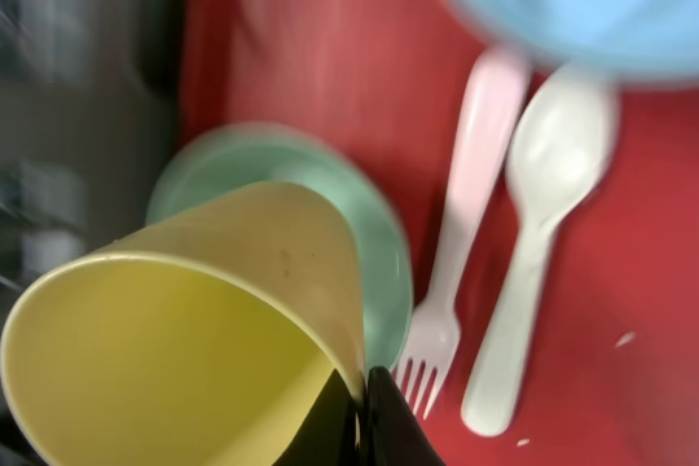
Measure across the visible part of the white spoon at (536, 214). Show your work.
Physical size ≈ 14.8 cm
Opposite edges: (462, 408), (589, 76)
Size in pixels = sqrt((589 - 462)^2 + (408 - 76)^2) = 355 px
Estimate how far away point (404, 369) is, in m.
0.199
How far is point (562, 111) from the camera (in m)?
0.149
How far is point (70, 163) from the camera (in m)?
0.179
